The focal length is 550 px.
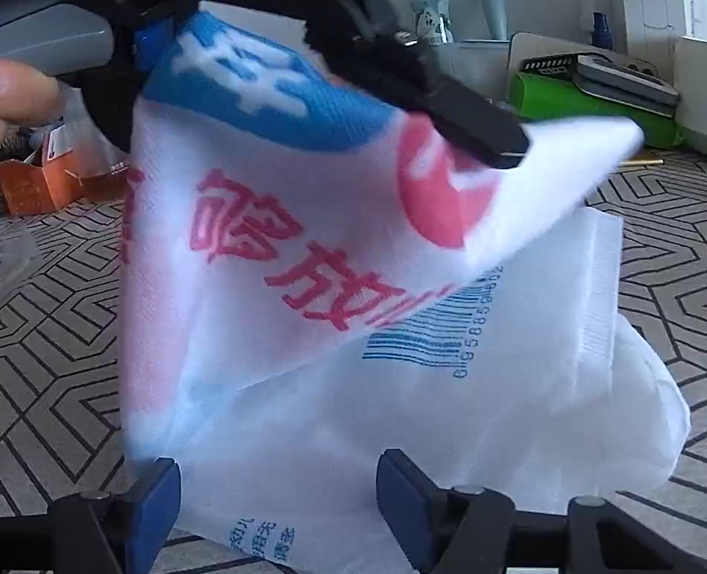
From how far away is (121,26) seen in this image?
14.2 centimetres

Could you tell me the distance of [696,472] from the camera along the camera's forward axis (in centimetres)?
15.0

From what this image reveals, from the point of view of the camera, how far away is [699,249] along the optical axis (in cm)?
28.3

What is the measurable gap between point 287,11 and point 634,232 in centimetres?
26.5

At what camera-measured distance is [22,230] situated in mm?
490

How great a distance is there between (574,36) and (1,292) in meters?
0.610

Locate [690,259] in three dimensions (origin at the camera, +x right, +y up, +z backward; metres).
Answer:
(0.192, 0.020, -0.274)

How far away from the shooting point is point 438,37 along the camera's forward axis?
554 millimetres

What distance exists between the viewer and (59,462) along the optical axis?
0.621 feet

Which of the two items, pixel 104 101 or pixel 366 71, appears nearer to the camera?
pixel 366 71

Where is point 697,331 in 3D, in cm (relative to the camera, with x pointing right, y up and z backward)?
(15.7, -1.6, -21.7)

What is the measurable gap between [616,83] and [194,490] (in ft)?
1.543

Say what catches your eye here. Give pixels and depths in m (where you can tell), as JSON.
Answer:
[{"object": "shopping bag", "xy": [319, 241]}, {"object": "green box", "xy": [588, 99], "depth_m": 0.452}]

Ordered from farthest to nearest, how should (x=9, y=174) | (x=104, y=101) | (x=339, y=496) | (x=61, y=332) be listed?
1. (x=9, y=174)
2. (x=61, y=332)
3. (x=104, y=101)
4. (x=339, y=496)

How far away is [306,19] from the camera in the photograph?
12.2 centimetres

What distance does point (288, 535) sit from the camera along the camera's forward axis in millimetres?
145

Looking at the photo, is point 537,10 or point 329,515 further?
point 537,10

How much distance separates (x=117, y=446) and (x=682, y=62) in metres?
0.524
